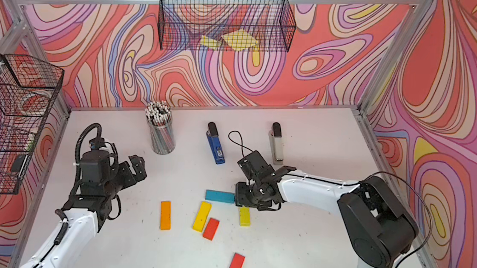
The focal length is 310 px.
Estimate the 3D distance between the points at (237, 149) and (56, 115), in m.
0.714
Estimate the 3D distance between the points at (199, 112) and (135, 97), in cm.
26.2
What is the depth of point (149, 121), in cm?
97.8
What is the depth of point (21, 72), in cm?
98.4
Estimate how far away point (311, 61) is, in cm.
111.4
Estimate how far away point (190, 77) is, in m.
1.168
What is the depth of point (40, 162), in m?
1.088
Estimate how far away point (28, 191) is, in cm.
100.9
